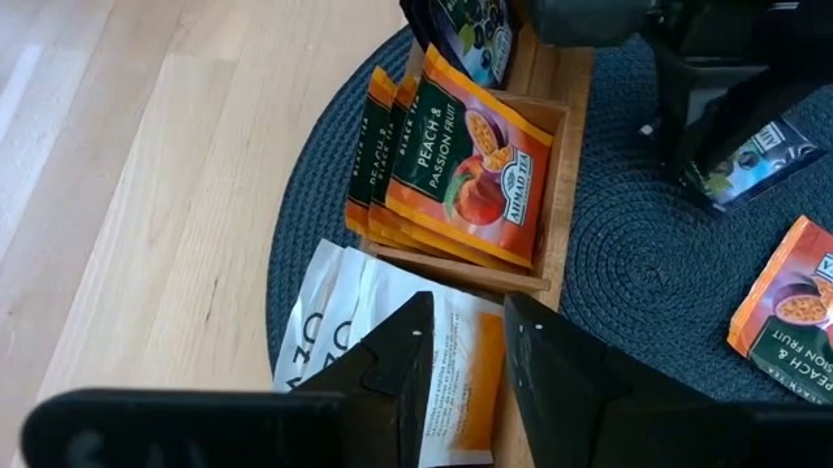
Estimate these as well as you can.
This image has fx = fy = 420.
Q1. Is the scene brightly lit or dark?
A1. Brightly lit

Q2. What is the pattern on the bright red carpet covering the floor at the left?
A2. No carpet; it's pale wooden flooring

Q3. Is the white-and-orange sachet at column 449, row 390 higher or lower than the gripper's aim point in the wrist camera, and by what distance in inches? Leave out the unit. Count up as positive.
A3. -2

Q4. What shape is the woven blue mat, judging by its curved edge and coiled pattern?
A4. Round

